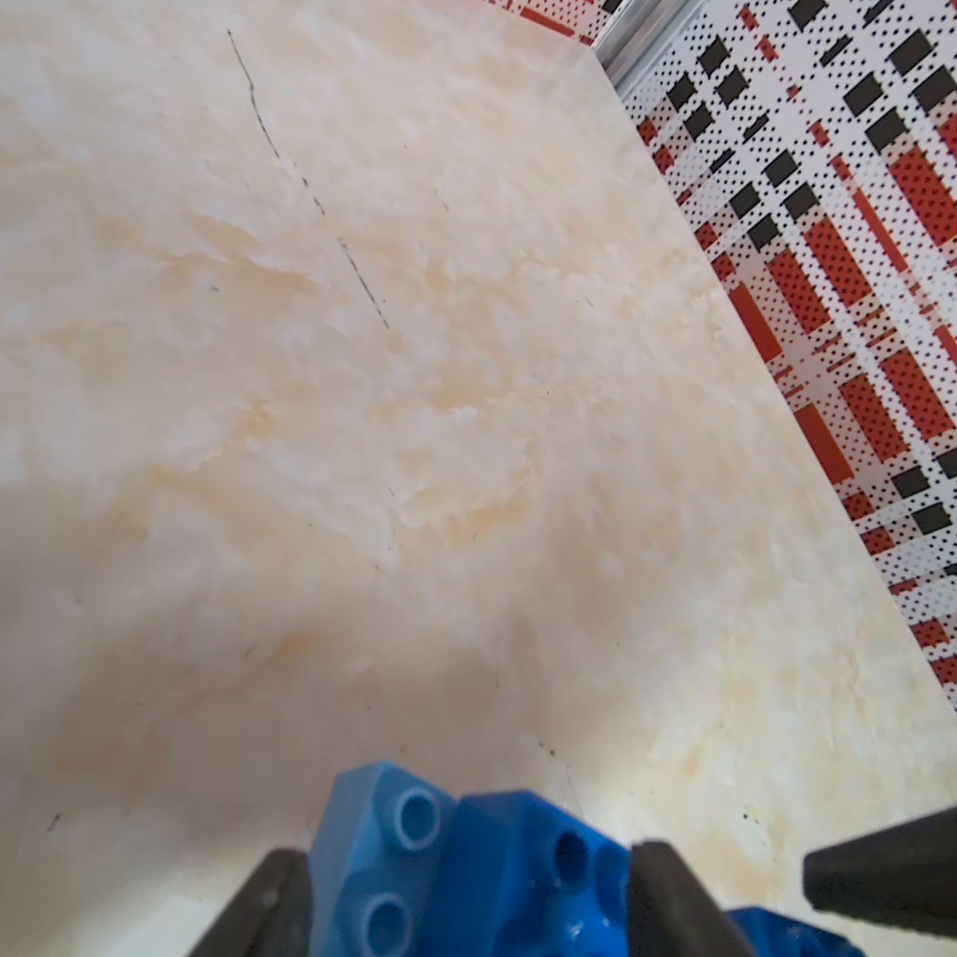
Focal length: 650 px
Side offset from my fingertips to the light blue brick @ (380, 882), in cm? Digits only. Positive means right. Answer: -1.4
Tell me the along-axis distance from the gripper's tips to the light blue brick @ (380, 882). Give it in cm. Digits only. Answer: 0.8
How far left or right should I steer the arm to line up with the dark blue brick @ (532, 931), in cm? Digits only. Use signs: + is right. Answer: 1.0
